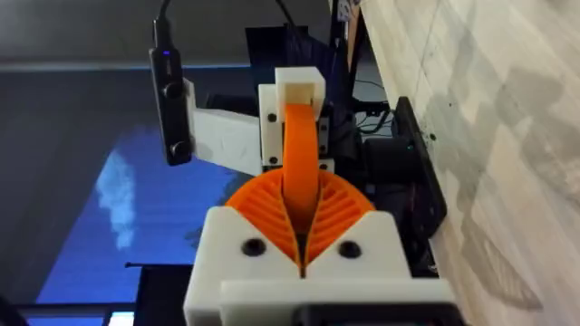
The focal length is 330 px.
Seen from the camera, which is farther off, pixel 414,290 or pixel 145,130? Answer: pixel 145,130
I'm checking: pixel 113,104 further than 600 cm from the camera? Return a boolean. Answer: false
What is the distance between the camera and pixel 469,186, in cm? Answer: around 31.6 cm
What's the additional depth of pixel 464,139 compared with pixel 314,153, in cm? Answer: around 14.4 cm
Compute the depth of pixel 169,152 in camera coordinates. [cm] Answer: around 35.7 cm
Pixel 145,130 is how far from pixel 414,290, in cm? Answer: around 325.1 cm
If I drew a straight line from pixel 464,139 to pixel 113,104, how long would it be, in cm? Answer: around 347.8 cm
